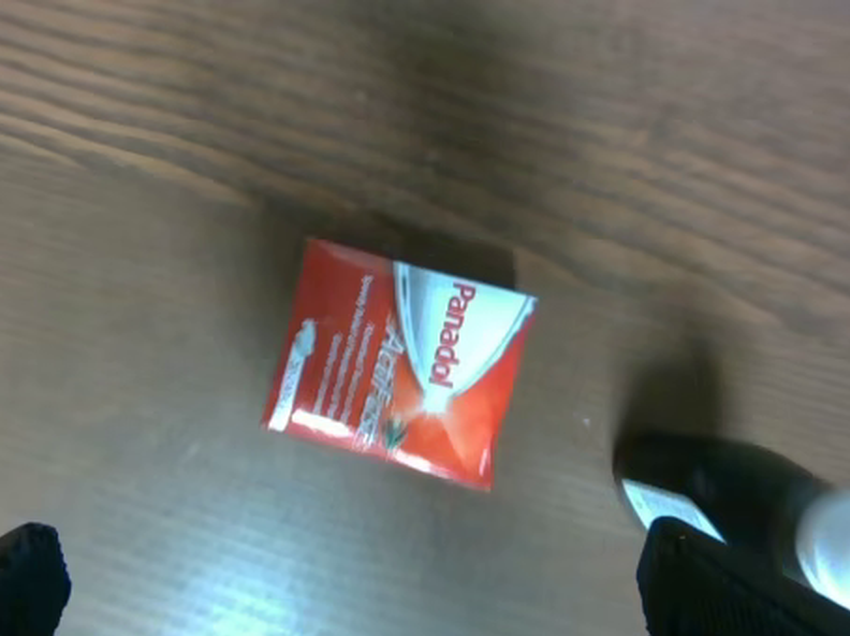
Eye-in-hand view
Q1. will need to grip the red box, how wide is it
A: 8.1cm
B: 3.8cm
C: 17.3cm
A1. A

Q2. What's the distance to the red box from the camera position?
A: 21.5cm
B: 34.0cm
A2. A

